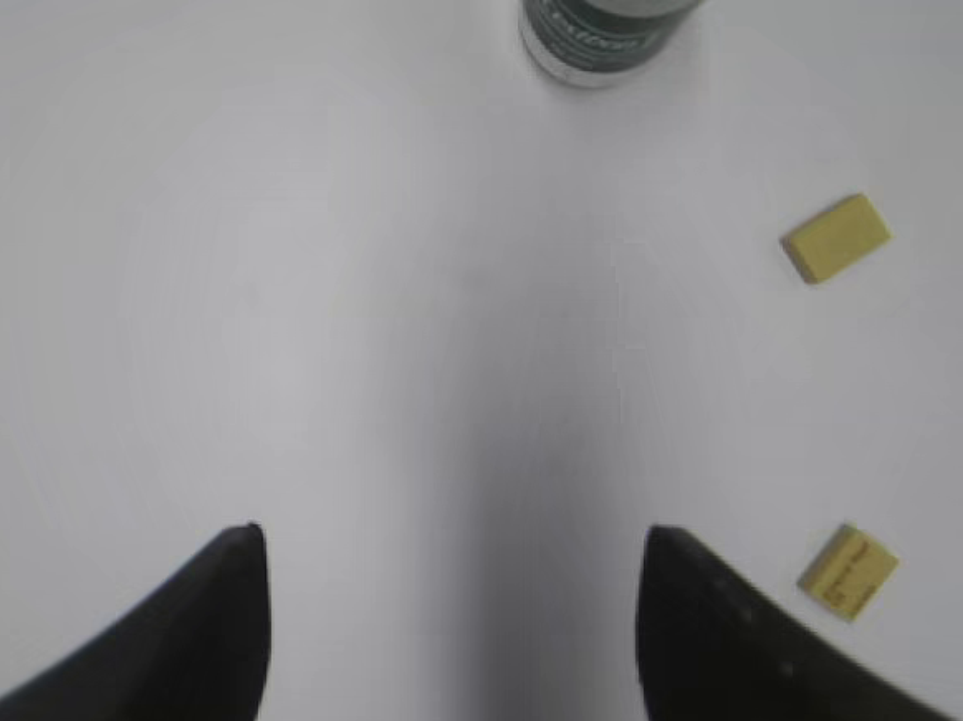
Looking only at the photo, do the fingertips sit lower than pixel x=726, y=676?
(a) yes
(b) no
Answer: b
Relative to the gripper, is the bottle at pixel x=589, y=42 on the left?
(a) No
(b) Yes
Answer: a
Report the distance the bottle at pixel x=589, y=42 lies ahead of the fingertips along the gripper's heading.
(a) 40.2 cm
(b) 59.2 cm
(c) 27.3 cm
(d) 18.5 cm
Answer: d
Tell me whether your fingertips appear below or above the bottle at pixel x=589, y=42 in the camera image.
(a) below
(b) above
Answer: a
